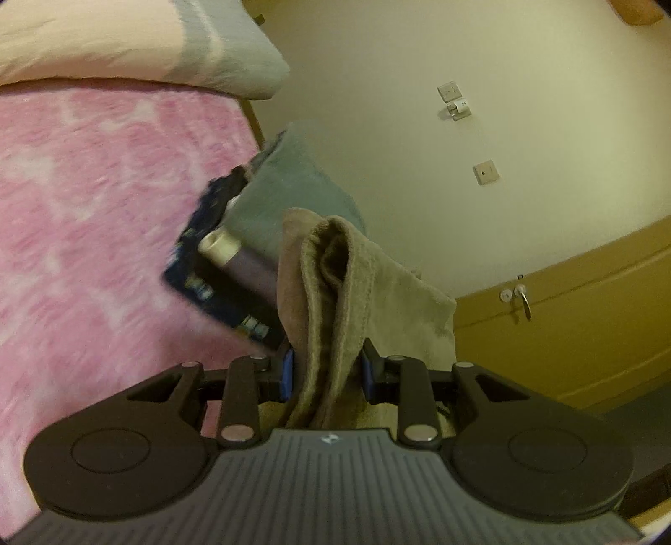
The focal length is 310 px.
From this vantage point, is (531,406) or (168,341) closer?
(531,406)

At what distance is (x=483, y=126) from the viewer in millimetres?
988

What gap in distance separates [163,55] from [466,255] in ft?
3.83

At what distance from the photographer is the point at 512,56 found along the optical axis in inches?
33.10

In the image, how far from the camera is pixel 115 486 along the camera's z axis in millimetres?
40

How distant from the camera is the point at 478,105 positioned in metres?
0.96

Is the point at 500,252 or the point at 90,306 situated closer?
the point at 90,306

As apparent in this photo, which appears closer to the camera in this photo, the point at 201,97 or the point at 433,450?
the point at 433,450

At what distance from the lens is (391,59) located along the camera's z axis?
38.91 inches

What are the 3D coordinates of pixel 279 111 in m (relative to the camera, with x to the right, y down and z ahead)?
(-0.202, -0.688, 1.188)

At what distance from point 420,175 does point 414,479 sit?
3.942 feet

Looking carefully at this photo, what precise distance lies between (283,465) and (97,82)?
22.47 inches

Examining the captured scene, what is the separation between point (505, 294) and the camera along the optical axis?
108.6 centimetres

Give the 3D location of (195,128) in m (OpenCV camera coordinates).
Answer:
(-0.261, -0.291, 0.540)

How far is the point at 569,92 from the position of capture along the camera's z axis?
81.5 centimetres

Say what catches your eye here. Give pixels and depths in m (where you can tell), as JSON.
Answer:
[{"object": "yellow cabinet", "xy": [587, 327]}, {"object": "olive-green folded garment", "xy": [335, 285]}, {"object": "pink rose-patterned blanket", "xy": [92, 210], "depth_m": 0.350}]

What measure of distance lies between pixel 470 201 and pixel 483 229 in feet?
0.40

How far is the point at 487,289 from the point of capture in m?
1.14
